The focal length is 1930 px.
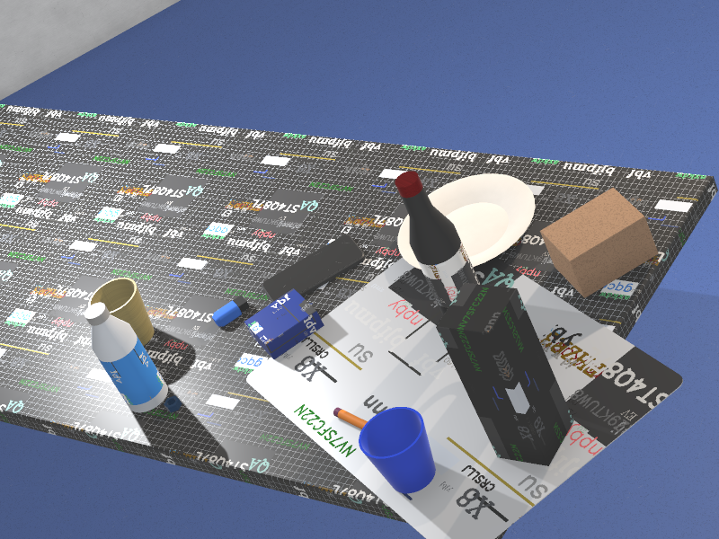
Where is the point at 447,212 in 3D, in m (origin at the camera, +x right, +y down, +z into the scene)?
(0.120, -0.078, 2.644)

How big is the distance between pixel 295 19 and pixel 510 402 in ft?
8.504

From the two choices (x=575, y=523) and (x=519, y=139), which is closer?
(x=575, y=523)

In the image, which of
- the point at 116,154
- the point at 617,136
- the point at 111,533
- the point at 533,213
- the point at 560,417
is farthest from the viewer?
the point at 617,136

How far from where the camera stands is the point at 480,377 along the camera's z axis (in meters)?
2.166

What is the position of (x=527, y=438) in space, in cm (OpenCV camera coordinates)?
(19.1, 19.3, 220.8)

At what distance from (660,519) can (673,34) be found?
1.315m

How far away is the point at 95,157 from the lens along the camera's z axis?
3.098 m

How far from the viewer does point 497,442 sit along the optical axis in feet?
7.364

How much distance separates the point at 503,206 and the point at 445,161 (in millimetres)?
169

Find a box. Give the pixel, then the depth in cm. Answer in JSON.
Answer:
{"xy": [505, 373], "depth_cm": 213.5}

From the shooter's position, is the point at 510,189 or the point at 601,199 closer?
the point at 601,199

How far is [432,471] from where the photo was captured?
2.278 metres

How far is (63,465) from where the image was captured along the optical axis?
3.706 meters

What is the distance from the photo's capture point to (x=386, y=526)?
10.732 ft

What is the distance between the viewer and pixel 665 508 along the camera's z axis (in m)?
3.075

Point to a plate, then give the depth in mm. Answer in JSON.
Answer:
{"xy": [480, 215], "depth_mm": 2615}

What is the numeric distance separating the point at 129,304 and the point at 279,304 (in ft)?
0.693

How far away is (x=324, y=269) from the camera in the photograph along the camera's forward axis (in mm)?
2646
